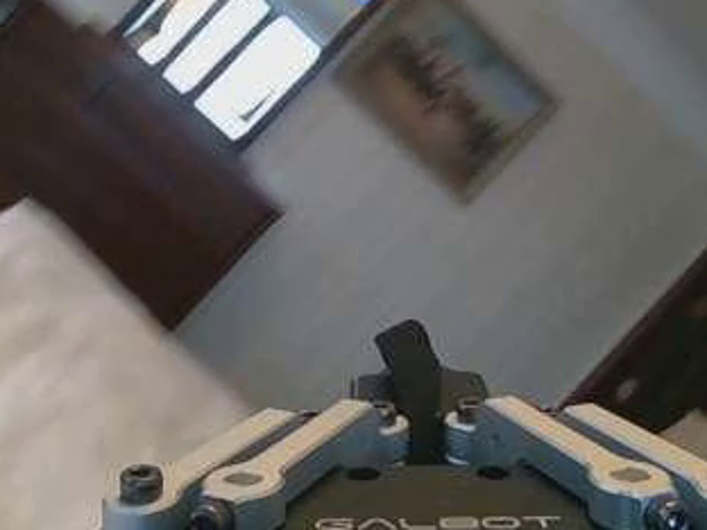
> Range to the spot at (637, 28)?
3.70 meters
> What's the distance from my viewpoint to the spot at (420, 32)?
3.63 meters
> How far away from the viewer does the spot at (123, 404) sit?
1.28 meters
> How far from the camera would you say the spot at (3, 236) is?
1.49 meters
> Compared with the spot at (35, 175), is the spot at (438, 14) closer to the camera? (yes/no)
No
